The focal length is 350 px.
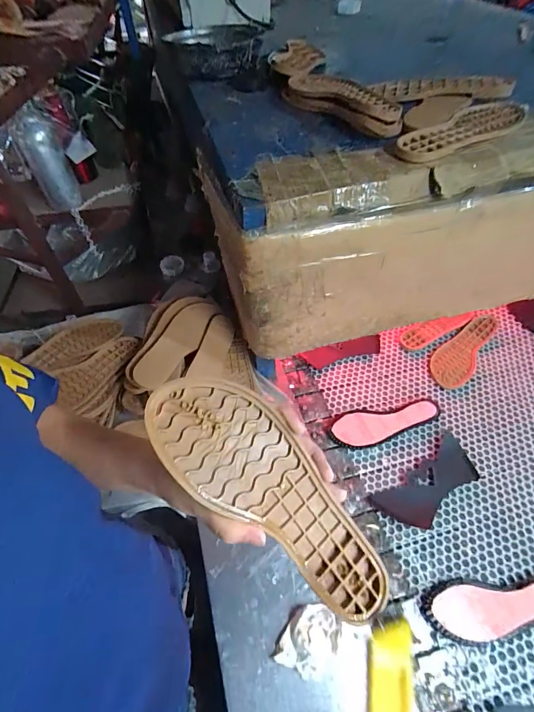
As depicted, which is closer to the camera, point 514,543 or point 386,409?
point 514,543

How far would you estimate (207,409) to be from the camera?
27.2 cm

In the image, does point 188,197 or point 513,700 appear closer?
point 513,700

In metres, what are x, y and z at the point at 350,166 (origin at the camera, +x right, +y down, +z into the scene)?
(0.115, -0.264, 0.500)

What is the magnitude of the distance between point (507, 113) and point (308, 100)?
12.33 inches

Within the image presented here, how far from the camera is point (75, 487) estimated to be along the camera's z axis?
23.2cm

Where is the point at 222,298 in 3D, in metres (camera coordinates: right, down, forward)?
(-0.111, -0.143, 0.881)

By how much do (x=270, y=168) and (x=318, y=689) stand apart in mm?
714

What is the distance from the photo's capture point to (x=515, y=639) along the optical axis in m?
0.509

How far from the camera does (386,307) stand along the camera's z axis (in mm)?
636

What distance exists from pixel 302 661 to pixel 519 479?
1.603 feet

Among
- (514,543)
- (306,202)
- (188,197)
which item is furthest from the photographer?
(188,197)

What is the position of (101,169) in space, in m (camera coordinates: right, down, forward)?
(-0.466, -0.523, 0.995)

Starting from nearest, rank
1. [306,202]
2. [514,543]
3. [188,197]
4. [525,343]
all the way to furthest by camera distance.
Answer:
[306,202] < [514,543] < [525,343] < [188,197]

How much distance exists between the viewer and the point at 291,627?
19.23 inches

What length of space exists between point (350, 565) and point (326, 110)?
668 millimetres

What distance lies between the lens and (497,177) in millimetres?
491

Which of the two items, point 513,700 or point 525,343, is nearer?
point 513,700

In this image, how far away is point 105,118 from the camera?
3.692 feet

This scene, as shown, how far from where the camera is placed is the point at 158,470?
0.290 m

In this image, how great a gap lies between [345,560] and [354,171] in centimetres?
47.3

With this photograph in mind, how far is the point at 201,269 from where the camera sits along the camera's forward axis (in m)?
0.983

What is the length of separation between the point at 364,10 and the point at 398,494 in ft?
4.701
